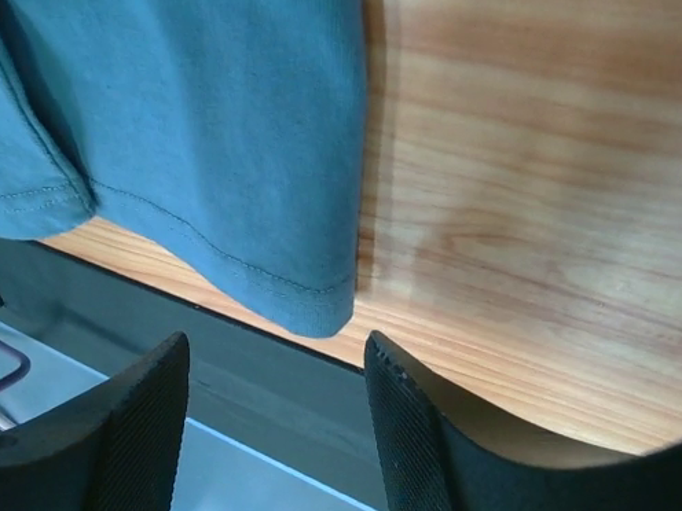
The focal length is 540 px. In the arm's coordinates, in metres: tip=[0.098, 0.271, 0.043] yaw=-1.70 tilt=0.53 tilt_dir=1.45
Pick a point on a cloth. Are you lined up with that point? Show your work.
Cloth: at (171, 92)
Where the gripper would land: (301, 312)
Gap right in the picture ≈ -0.045 m
Gap up in the picture ≈ 0.053 m
Picture right, in the arm's axes = (cos(yaw), sin(yaw)) = (cos(-1.70), sin(-1.70)) = (-0.129, -0.992)
Picture up, in the arm's axes = (-sin(yaw), cos(yaw)) = (0.992, -0.129)
Move = gap right × picture right + gap up × picture up = -0.045 × (-0.129, -0.992) + 0.053 × (0.992, -0.129) = (0.058, 0.038) m
Goal = tip + move = (0.098, 0.271) + (0.058, 0.038) = (0.156, 0.309) m
Distance to move = √(0.058² + 0.038²) = 0.069 m
Lined up (within 0.02 m)? 0.069 ≥ 0.02, so no
